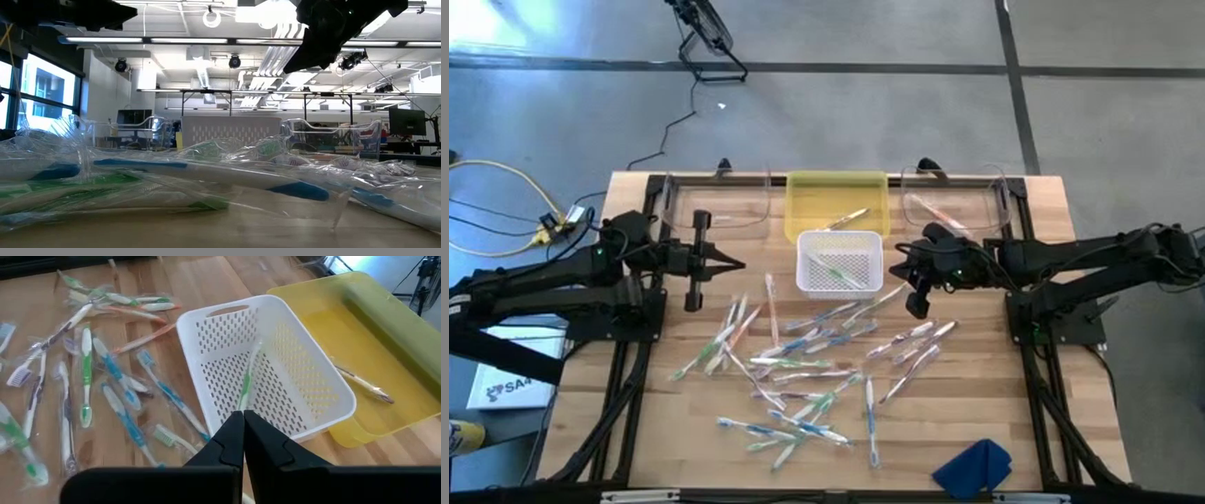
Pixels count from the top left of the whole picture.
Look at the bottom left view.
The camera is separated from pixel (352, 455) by 26.9 cm.
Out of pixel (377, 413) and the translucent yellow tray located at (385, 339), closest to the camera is pixel (377, 413).
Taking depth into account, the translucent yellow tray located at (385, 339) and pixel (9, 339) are 62.6 cm apart.
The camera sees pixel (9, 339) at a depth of 37.1 cm.
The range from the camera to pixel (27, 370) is 33.1 cm.
